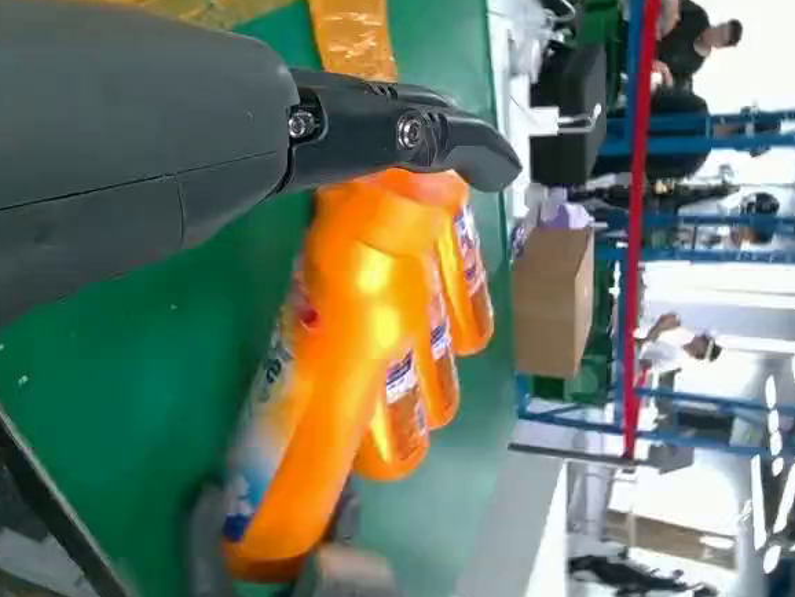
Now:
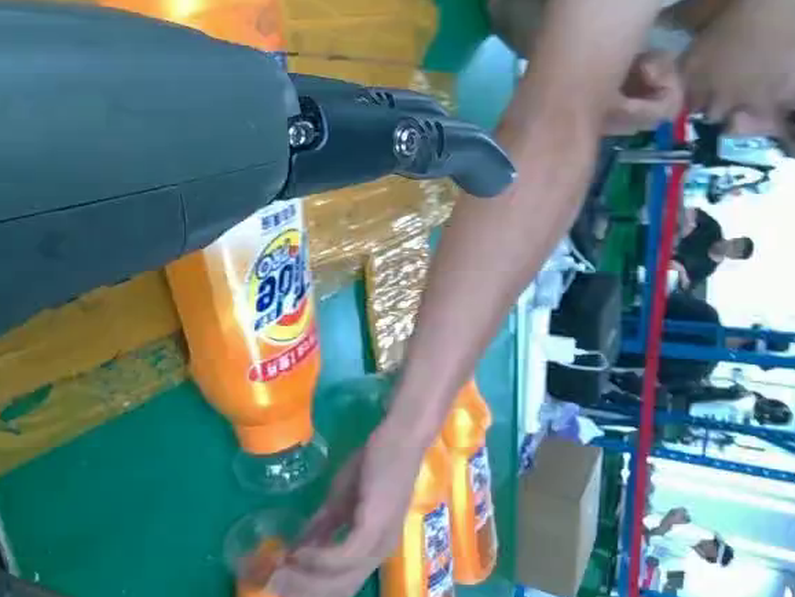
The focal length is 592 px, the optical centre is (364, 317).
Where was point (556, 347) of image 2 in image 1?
[538, 118]
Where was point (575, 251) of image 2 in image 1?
[550, 14]
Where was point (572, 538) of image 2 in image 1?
[569, 321]
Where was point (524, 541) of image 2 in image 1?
[521, 329]
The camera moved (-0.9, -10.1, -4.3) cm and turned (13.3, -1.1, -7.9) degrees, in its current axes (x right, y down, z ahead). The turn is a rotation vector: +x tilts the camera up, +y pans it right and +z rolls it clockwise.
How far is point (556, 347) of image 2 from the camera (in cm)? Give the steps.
In image 1: (538, 118)
Lens distortion: small
Corrected for the turn = (538, 118) rotated by (-13.3, 1.1, 7.9) degrees = (558, 286)
Parallax in y = 286 − 347 = -61 px
Pixels from centre = 286 − 317 = -31 px
Depth = (focal length × move down − pixels from centre × move ahead) / parallax = (592 × (-10.1) − (-31) × (-4.3)) / (-61) = (-5979.2 − 133.3) / (-61) = -6112.5 / (-61) = 100.2 cm
